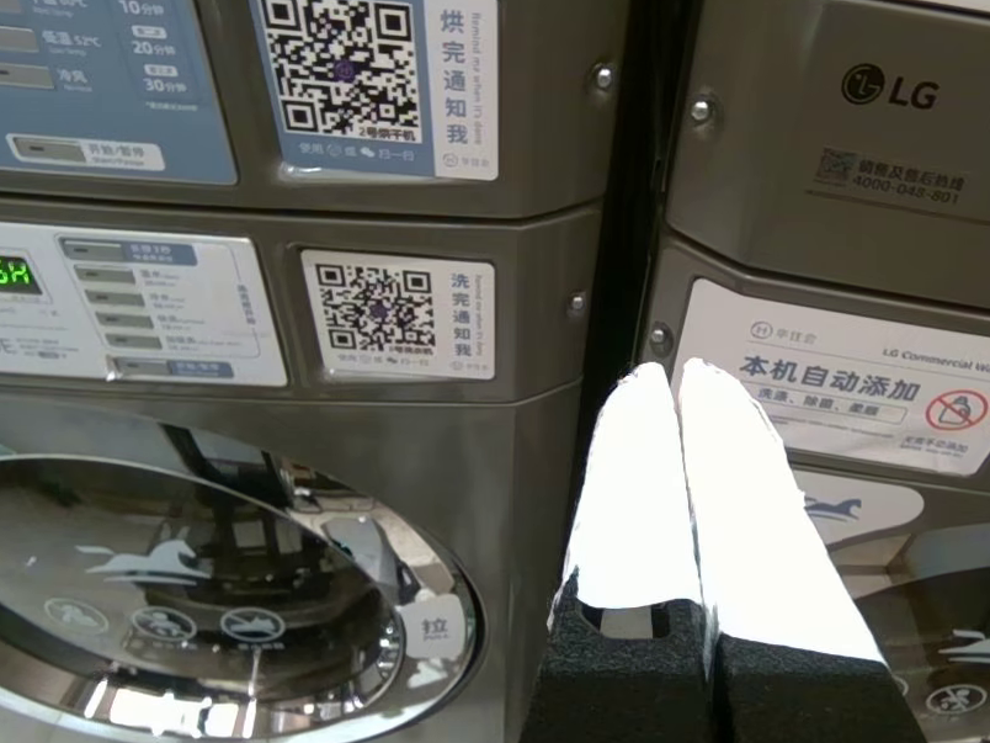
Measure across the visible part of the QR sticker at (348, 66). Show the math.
Physical span ~ 6.3 cm
Opposite edges: (269, 60), (418, 72)
Apparent span = sqrt((418 - 269)**2 + (72 - 60)**2) = 149 px
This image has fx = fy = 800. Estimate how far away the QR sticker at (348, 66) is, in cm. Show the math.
Distance from the camera = focal length * physical span / apparent span = 800 * 6.3 / 149 = 33.8 cm
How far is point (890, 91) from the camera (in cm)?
32.8
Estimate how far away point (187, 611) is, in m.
0.697
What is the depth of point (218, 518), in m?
0.611
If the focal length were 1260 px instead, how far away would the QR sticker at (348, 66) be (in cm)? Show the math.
Distance from the camera = focal length * physical span / apparent span = 1260 * 6.3 / 149 = 53.3 cm
